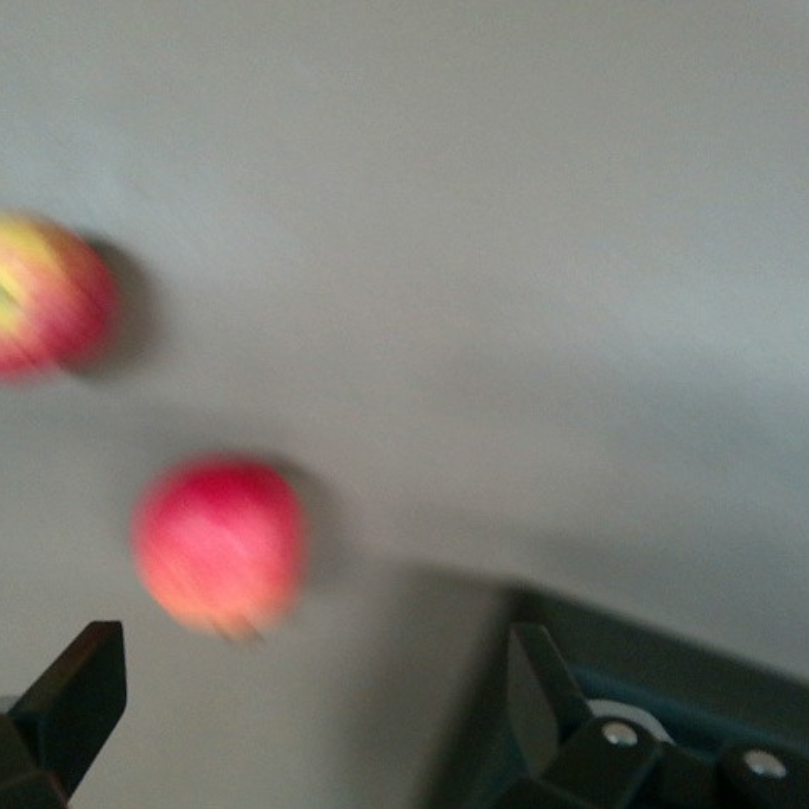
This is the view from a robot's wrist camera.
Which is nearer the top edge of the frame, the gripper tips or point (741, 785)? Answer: The gripper tips.
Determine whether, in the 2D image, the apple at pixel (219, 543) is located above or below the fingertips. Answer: Above.
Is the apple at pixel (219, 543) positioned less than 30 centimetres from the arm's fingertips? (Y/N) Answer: Y.
